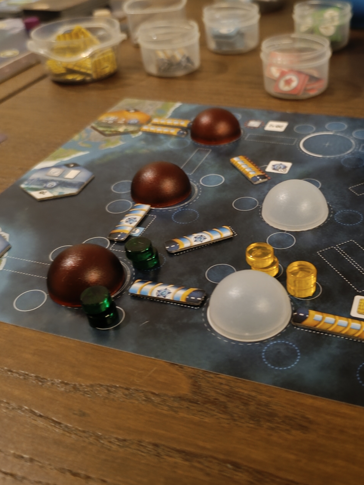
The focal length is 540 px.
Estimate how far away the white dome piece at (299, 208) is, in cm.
24.5
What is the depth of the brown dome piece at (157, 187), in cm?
28.0
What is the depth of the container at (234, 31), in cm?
46.6
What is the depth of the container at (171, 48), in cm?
42.4
